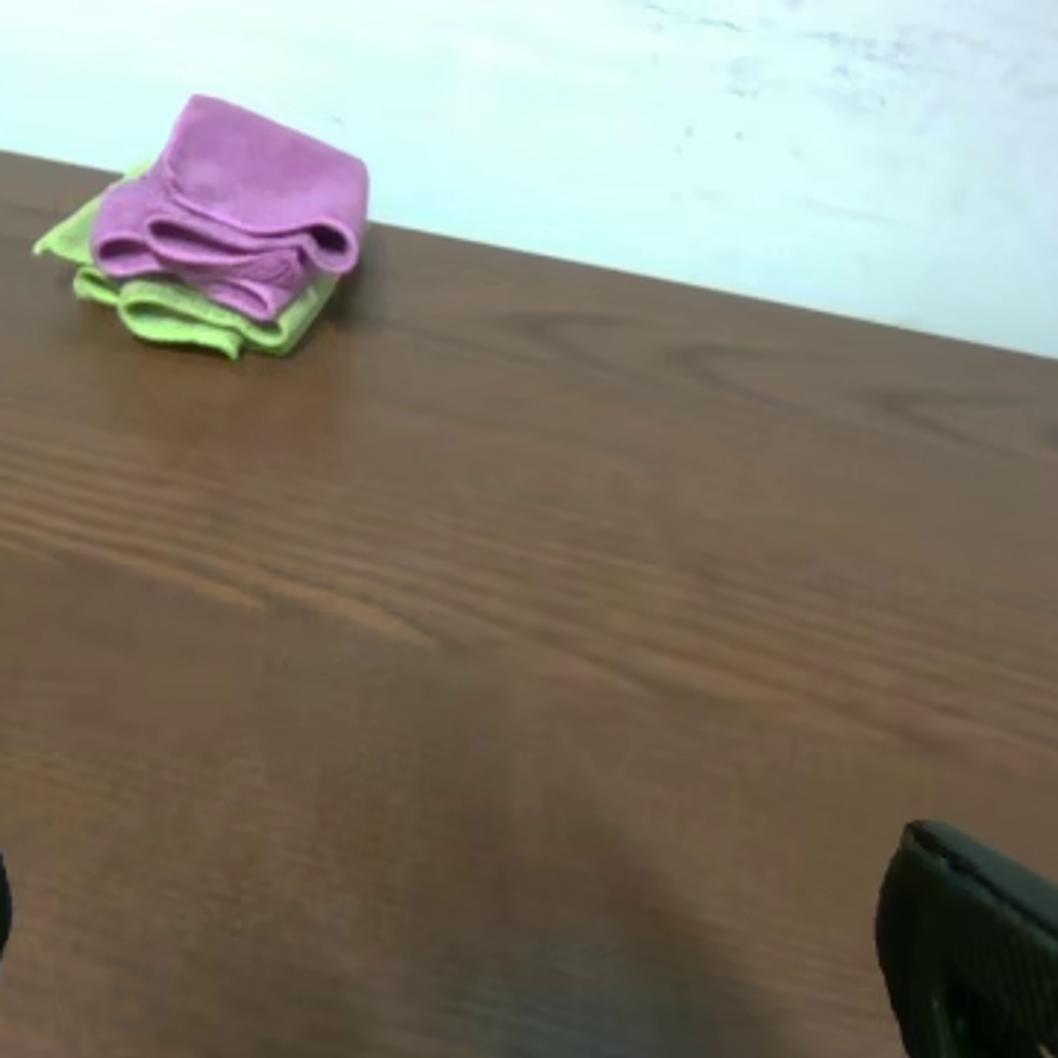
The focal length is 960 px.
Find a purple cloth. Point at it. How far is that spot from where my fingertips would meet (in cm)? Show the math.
Where the fingertips would meet: at (427, 869), depth ≈ 9.5 cm
Purple cloth: at (236, 218), depth ≈ 42.9 cm
Forward = object depth - fingertip depth = 42.9 - 9.5 = 33.4 cm
Right of the fingertips ≈ -8.9 cm
Down from the fingertips ≈ -17.4 cm
Straight-line distance = sqrt(forward^2 + right^2 + down^2) = sqrt(33.4^2 + (-8.9)^2 + (-17.4)^2) = 38.7 cm
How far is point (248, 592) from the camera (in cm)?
33.8
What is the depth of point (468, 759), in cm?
29.5
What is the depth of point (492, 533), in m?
0.381
